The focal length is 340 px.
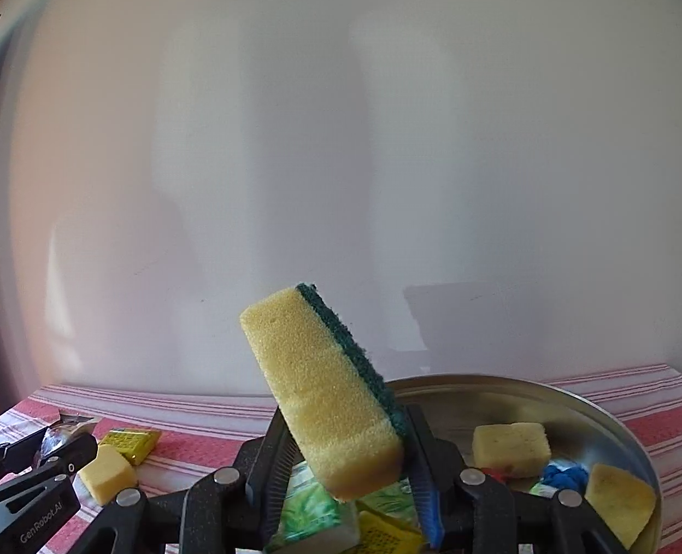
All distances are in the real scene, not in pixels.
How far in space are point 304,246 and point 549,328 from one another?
11.71 inches

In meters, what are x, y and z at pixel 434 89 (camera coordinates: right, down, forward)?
(0.098, -0.207, 0.318)

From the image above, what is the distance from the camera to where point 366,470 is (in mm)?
83

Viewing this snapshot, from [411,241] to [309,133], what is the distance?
16.2cm

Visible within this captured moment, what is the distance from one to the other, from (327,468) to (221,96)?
41.4cm

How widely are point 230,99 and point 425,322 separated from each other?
1.143 feet

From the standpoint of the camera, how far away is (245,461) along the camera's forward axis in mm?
81

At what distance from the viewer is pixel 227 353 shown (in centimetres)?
40.5

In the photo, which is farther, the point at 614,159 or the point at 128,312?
the point at 128,312

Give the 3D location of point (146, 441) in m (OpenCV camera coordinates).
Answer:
(-0.200, 0.158, 0.272)

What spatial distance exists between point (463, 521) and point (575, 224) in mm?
372

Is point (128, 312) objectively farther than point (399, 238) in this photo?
Yes

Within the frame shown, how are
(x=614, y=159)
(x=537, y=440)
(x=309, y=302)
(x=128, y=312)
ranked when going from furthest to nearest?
1. (x=128, y=312)
2. (x=614, y=159)
3. (x=537, y=440)
4. (x=309, y=302)

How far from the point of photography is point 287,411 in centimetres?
9.6

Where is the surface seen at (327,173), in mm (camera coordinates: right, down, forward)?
(-15, -112, 352)

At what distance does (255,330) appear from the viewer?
0.12m

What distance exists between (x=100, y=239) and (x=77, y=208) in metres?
0.09

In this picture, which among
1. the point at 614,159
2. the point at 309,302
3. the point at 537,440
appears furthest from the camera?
the point at 614,159

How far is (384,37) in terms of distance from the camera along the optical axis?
313 mm

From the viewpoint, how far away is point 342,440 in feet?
0.28

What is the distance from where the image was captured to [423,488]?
7.3 cm

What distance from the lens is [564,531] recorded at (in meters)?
0.04
